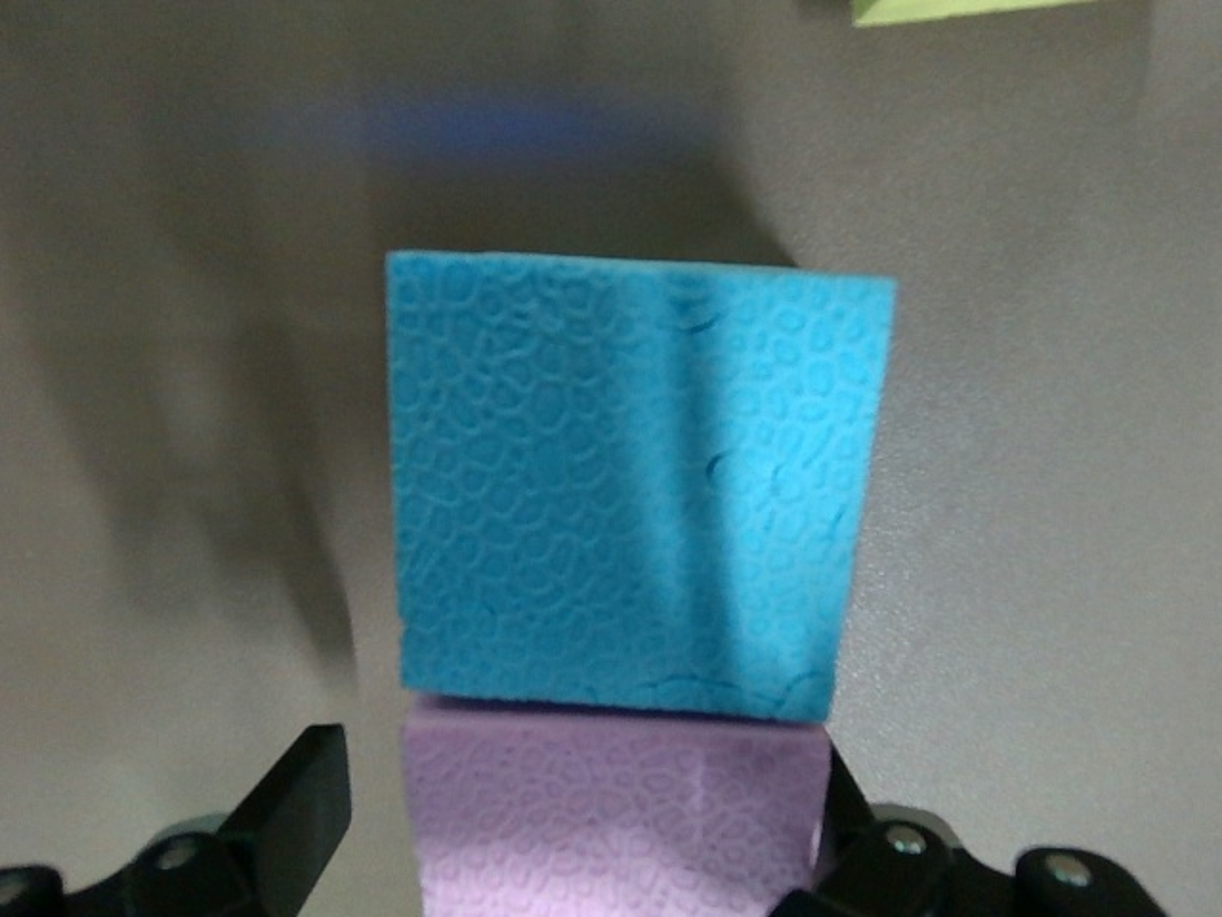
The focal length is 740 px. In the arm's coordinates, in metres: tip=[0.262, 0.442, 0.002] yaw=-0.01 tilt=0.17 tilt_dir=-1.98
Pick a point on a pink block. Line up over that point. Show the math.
Pink block: pixel (611, 822)
Spot straight below the gripper: (571, 707)
Gap right in the picture ~ 0.014 m
Gap up in the picture ~ 0.022 m, ignoring height (the point only appears below the landing spot because of the viewpoint)
Picture right, in the arm's axes = (cos(yaw), sin(yaw)) = (cos(-0.01), sin(-0.01)) = (1.000, -0.010)
Picture up, in the arm's axes = (-sin(yaw), cos(yaw)) = (0.010, 1.000)
Move = gap right * picture right + gap up * picture up = 0.014 * (1.000, -0.010) + 0.022 * (0.010, 1.000) = (0.014, 0.022) m
Goal = tip + move = (0.262, 0.442) + (0.014, 0.022) = (0.276, 0.464) m
Distance to move = sqrt(0.014**2 + 0.022**2) = 0.026 m
Lined up before moving (within 0.02 m)? 0.026 >= 0.02, so no
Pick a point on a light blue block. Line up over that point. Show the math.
Light blue block: pixel (640, 497)
Spot straight below the gripper: (571, 707)
Gap right in the picture ~ 0.018 m
Gap up in the picture ~ 0.071 m
Picture right, in the arm's axes = (cos(yaw), sin(yaw)) = (cos(-0.01), sin(-0.01)) = (1.000, -0.010)
Picture up, in the arm's axes = (-sin(yaw), cos(yaw)) = (0.010, 1.000)
Move = gap right * picture right + gap up * picture up = 0.018 * (1.000, -0.010) + 0.071 * (0.010, 1.000) = (0.019, 0.071) m
Goal = tip + move = (0.262, 0.442) + (0.019, 0.071) = (0.281, 0.513) m
Distance to move = sqrt(0.019**2 + 0.071**2) = 0.073 m
Lined up before moving (within 0.02 m)? 0.073 >= 0.02, so no
